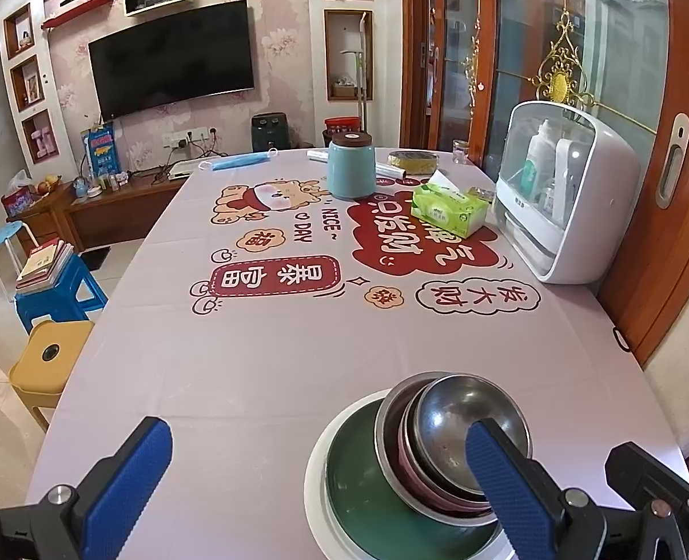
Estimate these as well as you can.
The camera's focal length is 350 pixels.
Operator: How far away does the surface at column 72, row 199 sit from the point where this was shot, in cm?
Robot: 190 cm
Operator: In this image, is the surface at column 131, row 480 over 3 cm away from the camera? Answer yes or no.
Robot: yes
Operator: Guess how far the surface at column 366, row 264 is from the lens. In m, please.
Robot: 0.58 m
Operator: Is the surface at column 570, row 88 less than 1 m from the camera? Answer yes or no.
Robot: yes
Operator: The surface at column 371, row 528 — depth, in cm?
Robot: 22 cm
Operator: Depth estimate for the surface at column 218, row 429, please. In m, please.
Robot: 0.34 m
